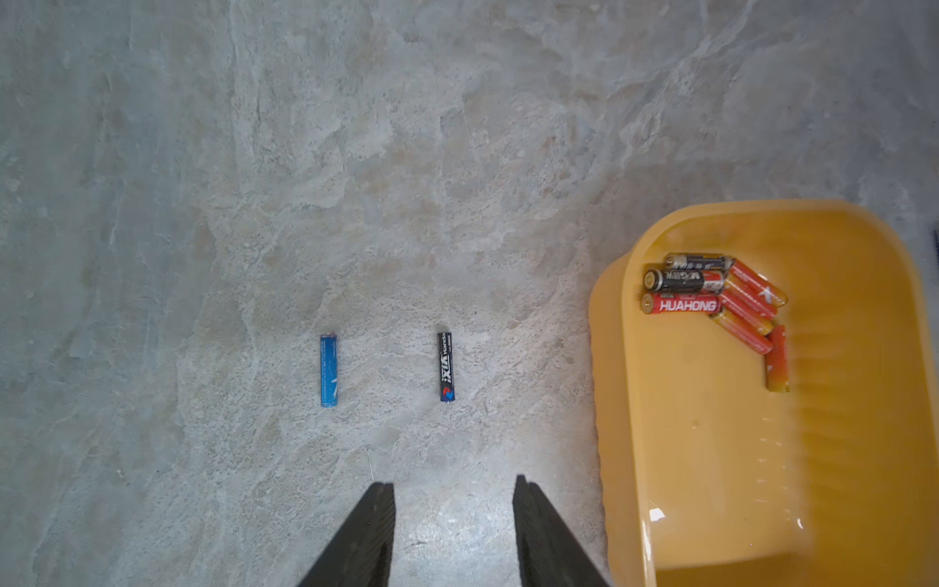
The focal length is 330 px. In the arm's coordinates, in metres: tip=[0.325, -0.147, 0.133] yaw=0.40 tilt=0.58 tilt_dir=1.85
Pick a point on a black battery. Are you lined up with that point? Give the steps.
Black battery: pixel (445, 367)
Where the gripper would land: (445, 407)
Offset right in the image ~ 0.000 m
Offset up in the image ~ 0.025 m
Image right, in the arm's axes = (cos(yaw), sin(yaw)) = (cos(0.40), sin(0.40)) = (0.921, 0.389)
Image up, in the arm's axes = (-sin(yaw), cos(yaw)) = (-0.389, 0.921)
Move = offset right * image right + offset up * image up = 0.000 * (0.921, 0.389) + 0.025 * (-0.389, 0.921) = (-0.010, 0.023) m
New position = tip + move = (0.325, -0.147) + (-0.010, 0.023) = (0.315, -0.124) m
Distance to move = sqrt((-0.010)**2 + 0.023**2) = 0.025 m
Lined up (within 0.02 m)? 0.025 >= 0.02, so no
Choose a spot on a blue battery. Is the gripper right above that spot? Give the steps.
Blue battery: pixel (328, 370)
Where the gripper would land: (445, 407)
Offset right in the image ~ -0.073 m
Offset up in the image ~ 0.024 m
Image right, in the arm's axes = (cos(yaw), sin(yaw)) = (cos(0.40), sin(0.40)) = (0.921, 0.389)
Image up, in the arm's axes = (-sin(yaw), cos(yaw)) = (-0.389, 0.921)
Move = offset right * image right + offset up * image up = -0.073 * (0.921, 0.389) + 0.024 * (-0.389, 0.921) = (-0.077, -0.006) m
New position = tip + move = (0.325, -0.147) + (-0.077, -0.006) = (0.248, -0.153) m
Distance to move = sqrt((-0.077)**2 + (-0.006)**2) = 0.077 m
Lined up (within 0.02 m)? 0.077 >= 0.02, so no
